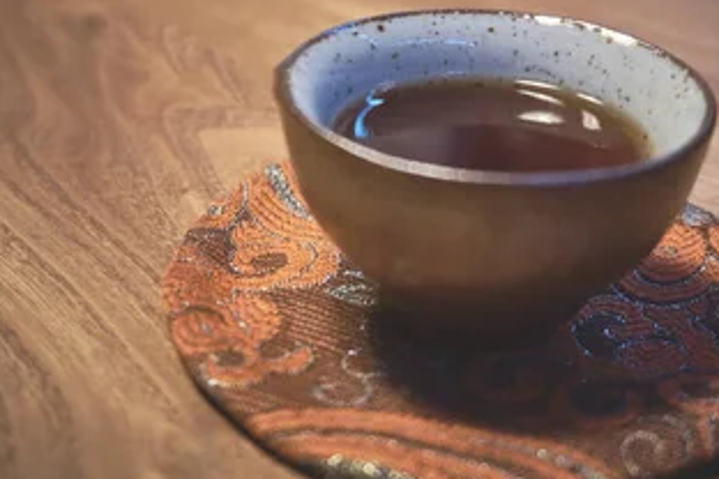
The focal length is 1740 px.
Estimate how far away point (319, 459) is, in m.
0.27
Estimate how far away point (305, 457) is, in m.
0.27
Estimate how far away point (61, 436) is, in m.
0.28
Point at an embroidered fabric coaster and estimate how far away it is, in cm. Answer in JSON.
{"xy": [482, 397], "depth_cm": 28.0}
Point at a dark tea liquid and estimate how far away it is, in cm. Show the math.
Location: (494, 125)
Opposite edges: (337, 116), (641, 137)
Span in pixels = √((641 − 337)² + (137 − 116)²) = 305 px
Real span ≈ 5.4 cm
Distance = focal length × real span / span in pixels = 1740 × 5.4 / 305 = 30.8 cm
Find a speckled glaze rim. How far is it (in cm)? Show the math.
Location: (478, 171)
Opposite edges: (275, 93), (713, 120)
Span in pixels = √((713 − 275)² + (120 − 93)²) = 439 px
Real span ≈ 6.6 cm
Distance = focal length × real span / span in pixels = 1740 × 6.6 / 439 = 26.2 cm
